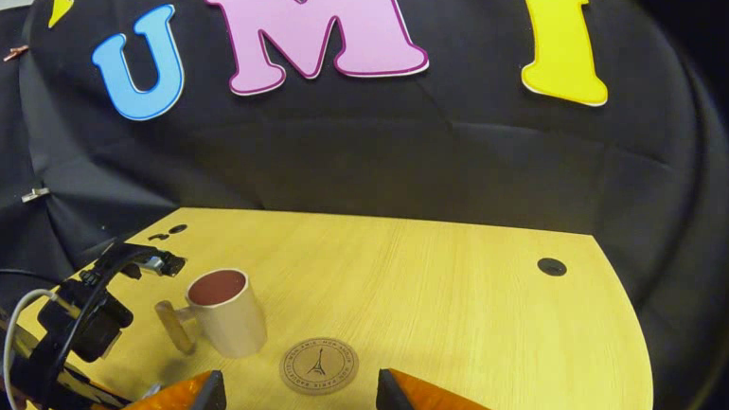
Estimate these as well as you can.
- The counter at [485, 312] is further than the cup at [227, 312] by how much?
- by 75 mm
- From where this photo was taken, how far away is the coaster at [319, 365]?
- The coaster at [319, 365] sits about 283 mm away.
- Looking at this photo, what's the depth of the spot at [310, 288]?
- I'd estimate 420 mm.
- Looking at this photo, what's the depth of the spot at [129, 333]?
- The camera is 317 mm from the spot at [129, 333].
